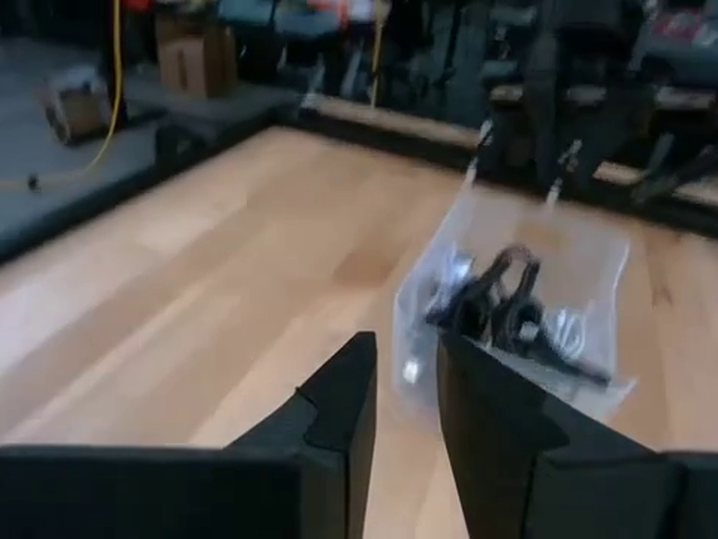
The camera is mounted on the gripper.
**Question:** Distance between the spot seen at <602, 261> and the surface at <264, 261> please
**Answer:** 12.3in

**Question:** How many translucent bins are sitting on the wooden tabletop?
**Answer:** There is one translucent bin on the tabletop.

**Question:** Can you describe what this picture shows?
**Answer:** A blurry view from above a pair of black gripper fingers shows a light wooden table with a clear bin holding dark and white items, and a cluttered, dim workspace behind it.

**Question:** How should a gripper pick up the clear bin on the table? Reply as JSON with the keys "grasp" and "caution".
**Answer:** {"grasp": "Pinch one of the upright side walls near the rim and lift slowly", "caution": "Keep it level so the items inside don't shift or spill"}

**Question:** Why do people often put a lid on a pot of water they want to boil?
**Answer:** A lid traps heat and steam, so the water boils sooner.

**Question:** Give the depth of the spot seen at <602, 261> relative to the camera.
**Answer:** 16.5in

